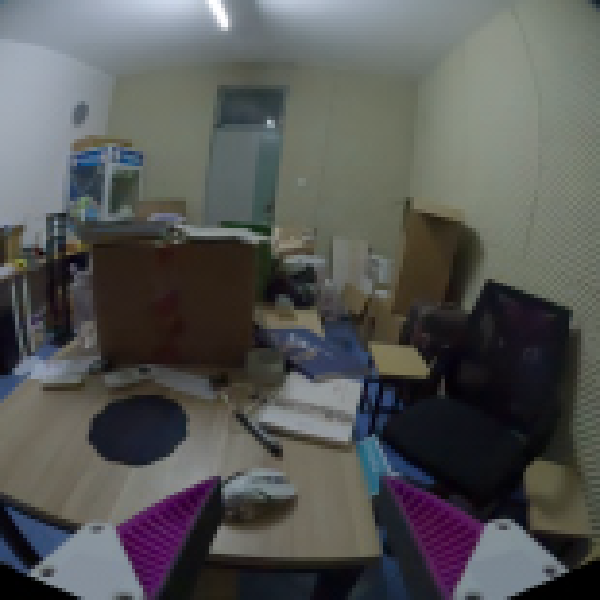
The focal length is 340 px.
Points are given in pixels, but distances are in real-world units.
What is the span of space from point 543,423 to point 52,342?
342.4 cm

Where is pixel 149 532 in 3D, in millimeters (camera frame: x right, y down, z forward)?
(-51, 75, 84)

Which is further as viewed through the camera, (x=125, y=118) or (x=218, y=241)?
(x=125, y=118)

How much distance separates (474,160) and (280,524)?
102.70 inches

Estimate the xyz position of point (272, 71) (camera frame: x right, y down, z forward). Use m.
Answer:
(-0.310, -2.856, 3.442)

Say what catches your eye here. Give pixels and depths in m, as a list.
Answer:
- large cardboard box (176, 300): 0.775 m
- pale mouse (261, 493): 0.405 m
- wooden table (56, 462): 0.413 m
- dark chair (481, 392): 1.235 m

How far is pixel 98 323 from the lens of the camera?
0.756m

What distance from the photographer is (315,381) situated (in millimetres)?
771

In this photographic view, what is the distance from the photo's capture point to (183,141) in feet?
11.966

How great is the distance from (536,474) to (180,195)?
164.35 inches

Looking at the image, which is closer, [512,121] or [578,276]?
[578,276]

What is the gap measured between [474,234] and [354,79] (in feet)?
8.734

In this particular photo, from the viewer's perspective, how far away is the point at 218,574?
0.506m

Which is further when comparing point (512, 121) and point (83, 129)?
point (83, 129)

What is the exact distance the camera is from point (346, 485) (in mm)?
475

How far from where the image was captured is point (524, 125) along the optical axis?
4.727 feet

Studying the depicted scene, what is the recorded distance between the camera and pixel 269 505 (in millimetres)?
414

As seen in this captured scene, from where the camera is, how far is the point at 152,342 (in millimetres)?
796
